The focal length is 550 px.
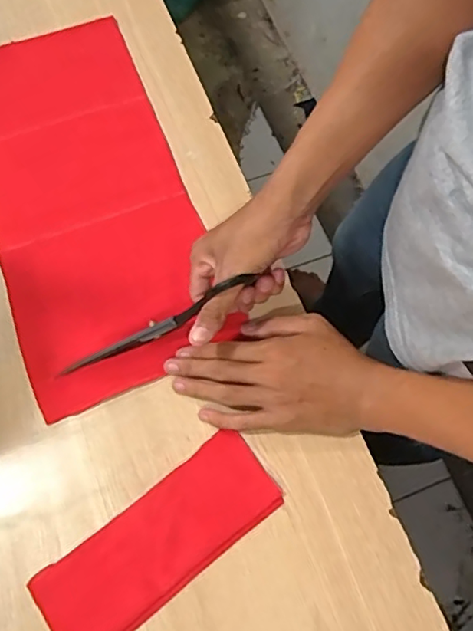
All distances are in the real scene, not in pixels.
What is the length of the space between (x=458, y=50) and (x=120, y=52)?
0.480 meters

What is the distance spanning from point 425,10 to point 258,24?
5.080 feet

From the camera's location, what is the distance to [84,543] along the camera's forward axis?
498 mm

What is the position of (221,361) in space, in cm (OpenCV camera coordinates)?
(-1.5, 4.2, 53.0)

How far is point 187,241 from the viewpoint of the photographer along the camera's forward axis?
60.9 cm

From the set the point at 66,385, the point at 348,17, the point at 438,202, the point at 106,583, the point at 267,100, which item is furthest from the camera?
the point at 267,100

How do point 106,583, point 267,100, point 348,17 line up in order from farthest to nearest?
point 267,100 → point 348,17 → point 106,583

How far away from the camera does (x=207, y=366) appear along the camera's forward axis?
0.532 meters

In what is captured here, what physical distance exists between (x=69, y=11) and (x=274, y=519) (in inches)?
26.82

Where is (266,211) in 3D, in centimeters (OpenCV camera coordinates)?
(2.5, -8.7, 45.6)

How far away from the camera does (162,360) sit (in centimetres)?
54.5

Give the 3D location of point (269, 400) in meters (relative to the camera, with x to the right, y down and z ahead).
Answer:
(0.029, 0.074, 0.506)

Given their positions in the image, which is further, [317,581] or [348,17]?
[348,17]

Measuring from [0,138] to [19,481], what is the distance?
39.8 centimetres

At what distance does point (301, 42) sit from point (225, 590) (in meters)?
1.524

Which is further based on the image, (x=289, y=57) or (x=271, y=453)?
(x=289, y=57)

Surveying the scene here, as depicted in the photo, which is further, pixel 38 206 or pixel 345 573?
pixel 38 206

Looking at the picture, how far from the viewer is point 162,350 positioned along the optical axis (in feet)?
1.789

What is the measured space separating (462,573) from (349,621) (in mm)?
845

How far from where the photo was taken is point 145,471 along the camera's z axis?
1.703ft

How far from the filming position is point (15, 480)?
518 mm

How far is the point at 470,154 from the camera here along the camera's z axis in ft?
1.100

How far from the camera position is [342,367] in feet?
1.645
